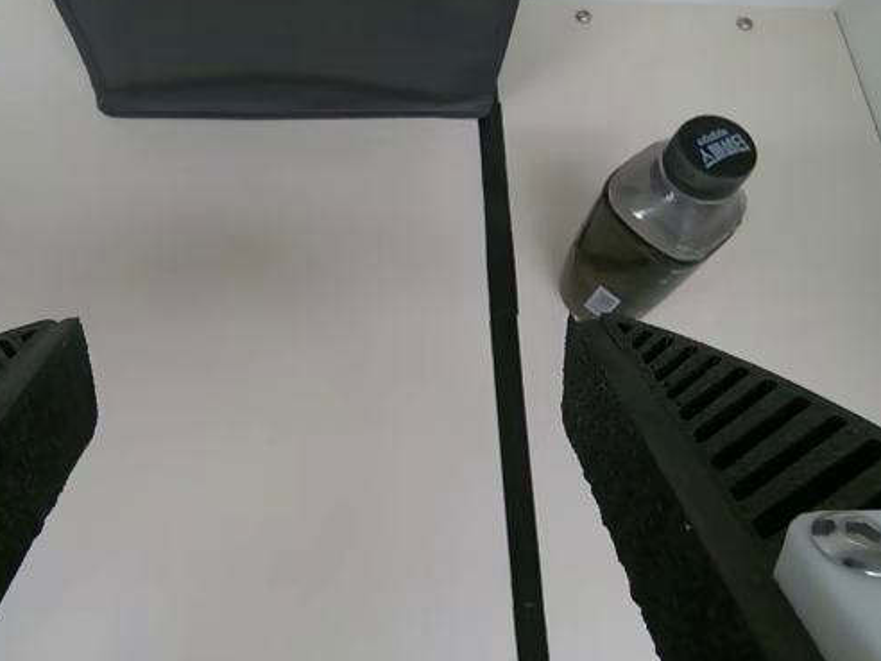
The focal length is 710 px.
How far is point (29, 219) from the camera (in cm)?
48.7
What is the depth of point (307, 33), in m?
0.453
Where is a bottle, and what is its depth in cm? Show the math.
Pixel: (670, 206)
Edges: (613, 174), (698, 265)
Span in the image = √((698 − 613)² + (265 − 174)²) = 125 px
Real span ≈ 6.5 cm
Depth = focal length × real span / span in the image = 710 × 6.5 / 125 = 36.9 cm
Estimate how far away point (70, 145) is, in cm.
51.4
